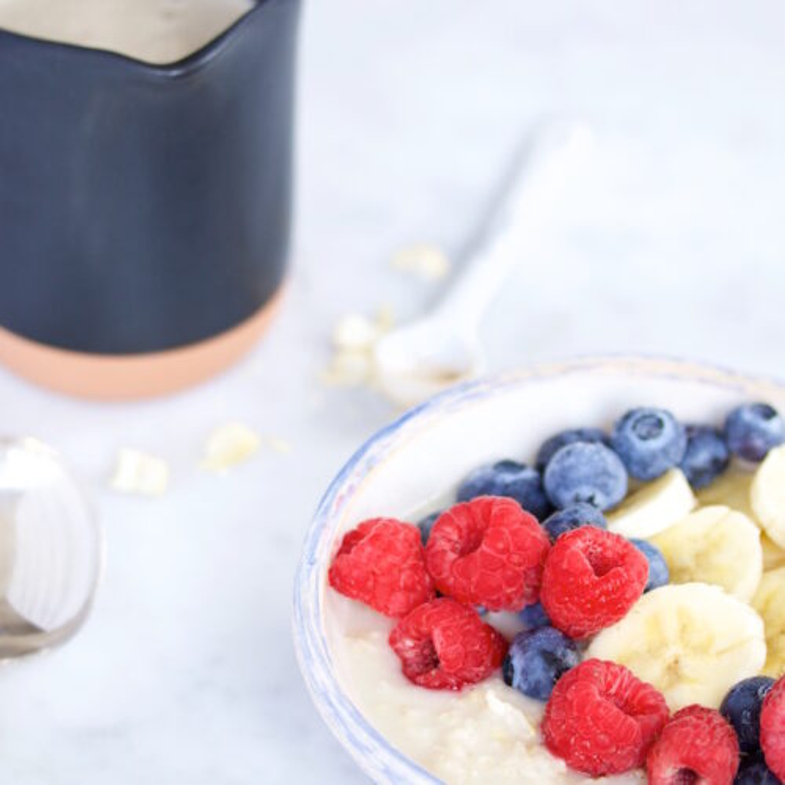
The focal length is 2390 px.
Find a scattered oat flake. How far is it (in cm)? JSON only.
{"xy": [423, 261], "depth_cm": 55.5}
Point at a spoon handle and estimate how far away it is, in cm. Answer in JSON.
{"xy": [515, 220], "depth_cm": 54.5}
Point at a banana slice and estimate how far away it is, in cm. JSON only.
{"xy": [686, 642], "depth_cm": 42.6}
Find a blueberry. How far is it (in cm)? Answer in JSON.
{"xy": [507, 485], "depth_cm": 45.2}
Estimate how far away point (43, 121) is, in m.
0.455
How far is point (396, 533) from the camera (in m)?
0.436
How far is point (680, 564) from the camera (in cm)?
44.7
